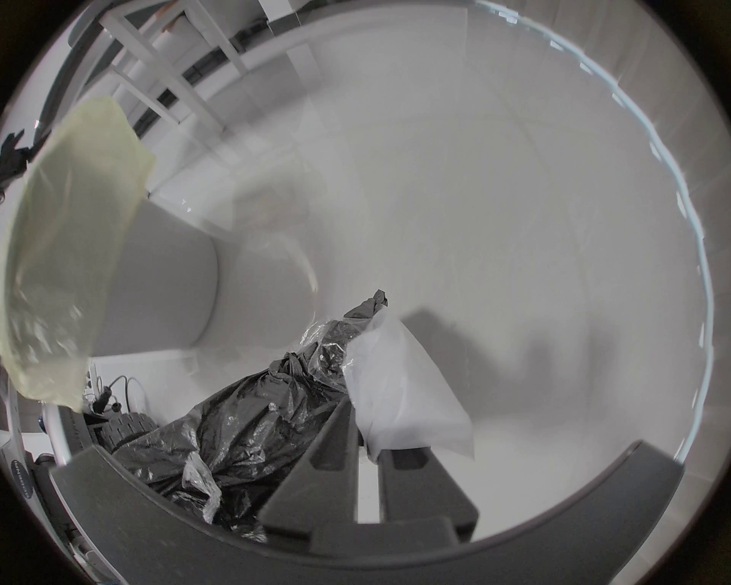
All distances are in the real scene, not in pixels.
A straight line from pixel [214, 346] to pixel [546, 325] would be 383 millimetres long.
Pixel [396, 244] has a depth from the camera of 187 millimetres.
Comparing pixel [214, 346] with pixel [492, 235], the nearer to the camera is pixel [492, 235].
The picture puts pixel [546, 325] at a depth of 150 millimetres.
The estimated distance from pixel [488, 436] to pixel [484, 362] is 78 millimetres.
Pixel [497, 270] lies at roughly 165 millimetres from the camera.
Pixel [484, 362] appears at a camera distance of 158 millimetres.
